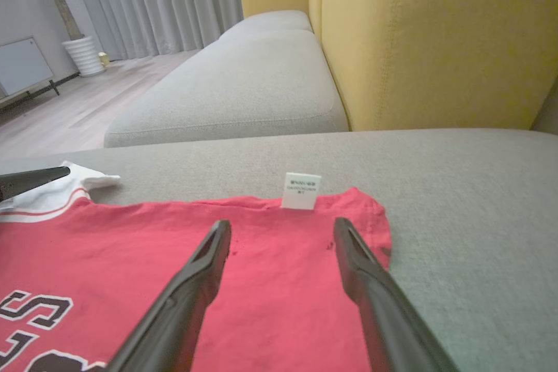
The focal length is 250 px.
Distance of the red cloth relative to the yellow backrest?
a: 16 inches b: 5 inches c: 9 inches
a
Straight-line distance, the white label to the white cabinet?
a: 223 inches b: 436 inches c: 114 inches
c
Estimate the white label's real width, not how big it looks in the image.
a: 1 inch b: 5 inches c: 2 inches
a
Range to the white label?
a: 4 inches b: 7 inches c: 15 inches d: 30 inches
b
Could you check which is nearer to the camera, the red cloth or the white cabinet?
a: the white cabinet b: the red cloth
b
